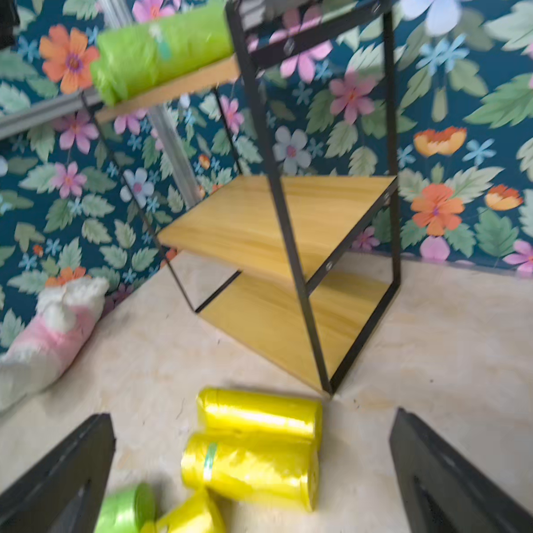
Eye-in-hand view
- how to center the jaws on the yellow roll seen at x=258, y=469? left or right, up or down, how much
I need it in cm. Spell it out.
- One centimetre to the right, twenty centimetres down
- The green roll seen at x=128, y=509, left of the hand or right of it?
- Left
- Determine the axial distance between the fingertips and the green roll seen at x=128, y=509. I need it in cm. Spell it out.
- Ten centimetres
